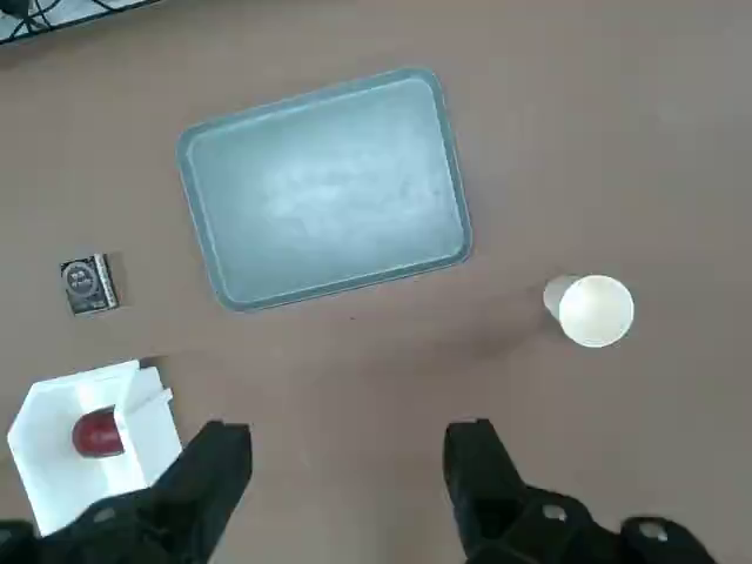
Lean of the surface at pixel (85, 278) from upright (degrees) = 87
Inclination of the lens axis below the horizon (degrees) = 82
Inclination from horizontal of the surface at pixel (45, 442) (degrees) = 87
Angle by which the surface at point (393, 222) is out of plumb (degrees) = 90
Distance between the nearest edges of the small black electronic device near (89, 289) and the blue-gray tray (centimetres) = 12.9
